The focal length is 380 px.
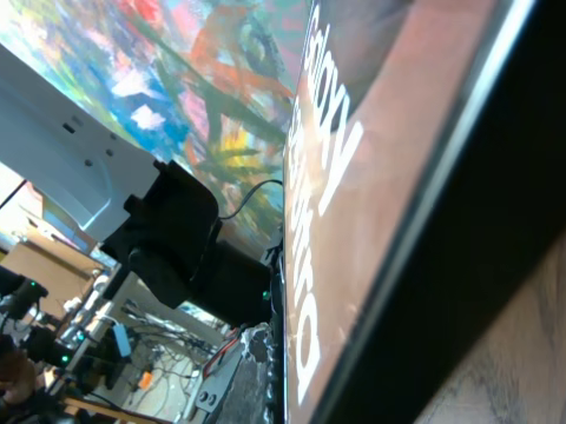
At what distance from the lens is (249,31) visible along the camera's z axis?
31.97 inches

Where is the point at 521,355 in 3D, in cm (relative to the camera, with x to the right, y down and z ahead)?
(10.5, 6.3, 16.8)

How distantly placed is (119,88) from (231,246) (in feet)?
3.32

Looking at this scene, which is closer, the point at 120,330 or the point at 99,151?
the point at 99,151

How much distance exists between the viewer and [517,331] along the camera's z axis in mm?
175

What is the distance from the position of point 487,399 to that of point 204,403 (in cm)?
22.4

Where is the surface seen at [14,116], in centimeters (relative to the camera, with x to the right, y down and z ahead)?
(-17.0, -6.1, 23.9)

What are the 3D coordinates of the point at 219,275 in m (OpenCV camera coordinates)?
(-0.053, 0.053, 0.319)

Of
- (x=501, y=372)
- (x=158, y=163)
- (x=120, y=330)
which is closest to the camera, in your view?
(x=501, y=372)

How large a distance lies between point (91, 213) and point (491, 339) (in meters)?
0.26

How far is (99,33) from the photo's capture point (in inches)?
39.00

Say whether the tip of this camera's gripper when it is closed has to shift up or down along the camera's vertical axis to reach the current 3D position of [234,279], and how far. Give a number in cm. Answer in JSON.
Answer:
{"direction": "down", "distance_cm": 2.3}

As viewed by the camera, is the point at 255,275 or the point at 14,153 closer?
the point at 14,153

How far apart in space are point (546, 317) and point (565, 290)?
0.01m

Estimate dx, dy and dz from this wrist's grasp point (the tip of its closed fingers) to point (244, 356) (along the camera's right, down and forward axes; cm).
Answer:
(-3.0, 8.2, 21.3)

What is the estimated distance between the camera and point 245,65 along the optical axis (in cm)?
89.1

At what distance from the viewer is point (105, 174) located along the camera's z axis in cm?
26.8

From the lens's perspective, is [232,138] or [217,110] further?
[232,138]

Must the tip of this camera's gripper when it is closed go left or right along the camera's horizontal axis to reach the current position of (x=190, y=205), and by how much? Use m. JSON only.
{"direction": "left", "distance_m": 0.073}

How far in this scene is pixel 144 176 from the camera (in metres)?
0.29

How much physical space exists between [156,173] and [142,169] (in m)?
0.01

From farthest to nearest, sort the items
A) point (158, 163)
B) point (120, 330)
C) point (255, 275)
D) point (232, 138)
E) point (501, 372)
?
point (120, 330)
point (232, 138)
point (255, 275)
point (158, 163)
point (501, 372)

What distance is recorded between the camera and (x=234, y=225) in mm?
1598

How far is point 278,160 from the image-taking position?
3.733 ft

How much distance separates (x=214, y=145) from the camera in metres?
1.20

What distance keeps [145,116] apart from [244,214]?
0.52 m

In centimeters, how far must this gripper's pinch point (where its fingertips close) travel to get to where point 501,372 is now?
13.0
